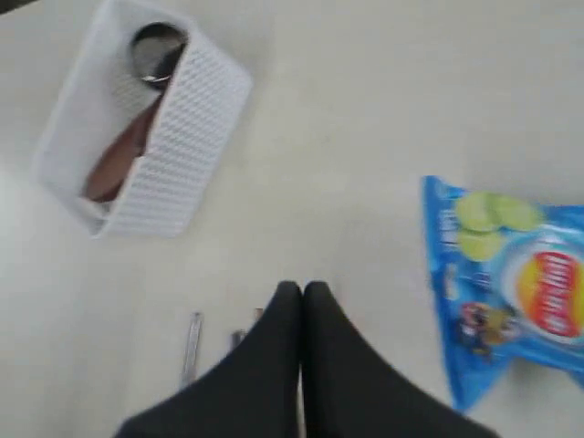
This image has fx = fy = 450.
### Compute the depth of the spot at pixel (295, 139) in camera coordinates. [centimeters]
40.6 cm

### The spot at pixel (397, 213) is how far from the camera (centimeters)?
34.2 cm

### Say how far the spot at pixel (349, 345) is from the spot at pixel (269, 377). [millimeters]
19 mm

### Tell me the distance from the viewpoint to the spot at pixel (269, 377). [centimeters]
7.1 cm

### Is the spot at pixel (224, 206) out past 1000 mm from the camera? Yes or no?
no

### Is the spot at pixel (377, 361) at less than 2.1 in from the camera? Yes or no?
no

